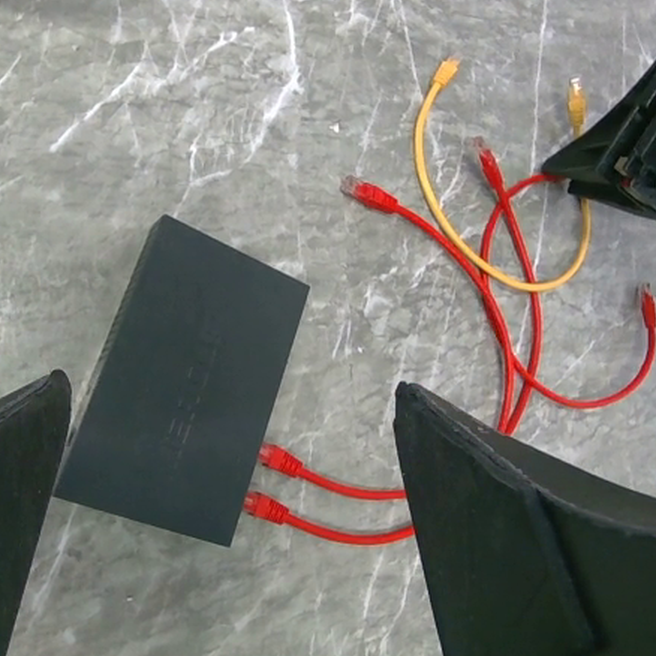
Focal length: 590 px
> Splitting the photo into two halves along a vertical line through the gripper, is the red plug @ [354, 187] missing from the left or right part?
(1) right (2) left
2
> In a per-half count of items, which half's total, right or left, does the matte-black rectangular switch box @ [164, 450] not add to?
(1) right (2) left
1
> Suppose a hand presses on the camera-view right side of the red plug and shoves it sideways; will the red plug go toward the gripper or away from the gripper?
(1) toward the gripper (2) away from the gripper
1
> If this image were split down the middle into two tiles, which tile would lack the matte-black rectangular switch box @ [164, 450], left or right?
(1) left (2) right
2
